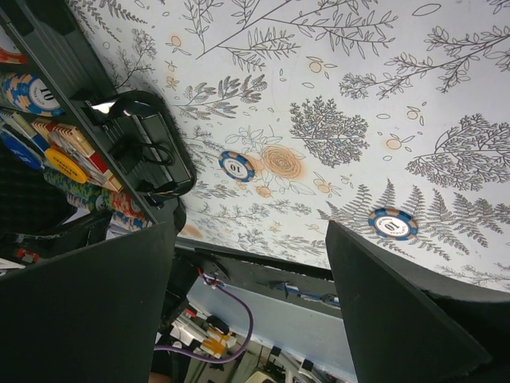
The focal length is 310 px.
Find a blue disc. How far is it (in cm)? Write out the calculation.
Position in the image: (392, 223)
Edge pixels: (368, 220), (417, 228)
Size in pixels = √((417 - 368)² + (228 - 220)²) = 50 px
Physical size ≈ 3.9 cm
Depth = focal length × physical size / size in pixels = 310 × 3.9 / 50 = 24.2 cm
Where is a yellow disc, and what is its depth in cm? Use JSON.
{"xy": [59, 159], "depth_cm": 32.1}
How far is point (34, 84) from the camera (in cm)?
26.7
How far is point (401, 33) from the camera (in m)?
0.154
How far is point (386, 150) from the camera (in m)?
0.212
